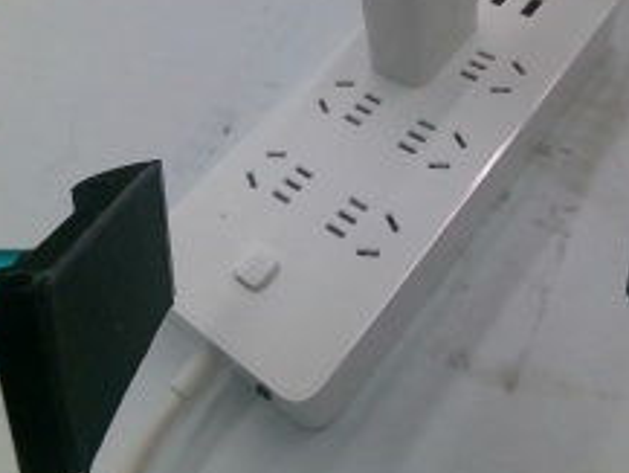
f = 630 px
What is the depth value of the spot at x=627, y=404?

7.8in

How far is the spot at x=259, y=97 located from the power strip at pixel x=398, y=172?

3.9in

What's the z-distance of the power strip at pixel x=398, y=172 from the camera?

8.8in

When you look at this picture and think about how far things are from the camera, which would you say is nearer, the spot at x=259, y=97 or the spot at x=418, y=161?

the spot at x=418, y=161

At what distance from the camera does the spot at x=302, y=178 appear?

9.0in

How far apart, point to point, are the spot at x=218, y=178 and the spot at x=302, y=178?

1.3in

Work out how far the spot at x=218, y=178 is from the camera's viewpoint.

9.3in

